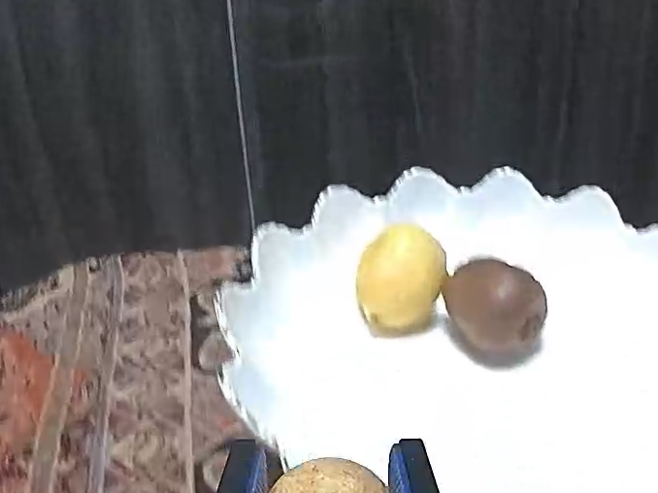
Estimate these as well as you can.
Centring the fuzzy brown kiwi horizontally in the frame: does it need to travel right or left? left
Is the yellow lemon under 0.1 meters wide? yes
